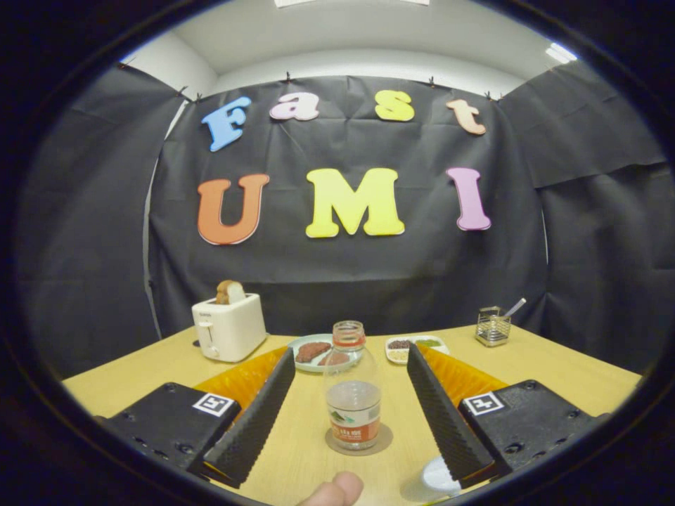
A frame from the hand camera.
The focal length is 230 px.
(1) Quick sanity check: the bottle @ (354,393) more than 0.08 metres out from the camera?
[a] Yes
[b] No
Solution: [a] Yes
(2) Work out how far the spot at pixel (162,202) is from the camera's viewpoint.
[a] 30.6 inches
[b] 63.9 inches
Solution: [a] 30.6 inches
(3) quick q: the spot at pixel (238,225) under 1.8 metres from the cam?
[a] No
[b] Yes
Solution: [b] Yes
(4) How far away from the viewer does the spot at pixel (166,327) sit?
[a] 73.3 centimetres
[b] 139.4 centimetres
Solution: [a] 73.3 centimetres
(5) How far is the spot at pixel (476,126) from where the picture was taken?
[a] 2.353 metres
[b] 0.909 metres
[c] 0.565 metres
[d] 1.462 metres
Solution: [b] 0.909 metres
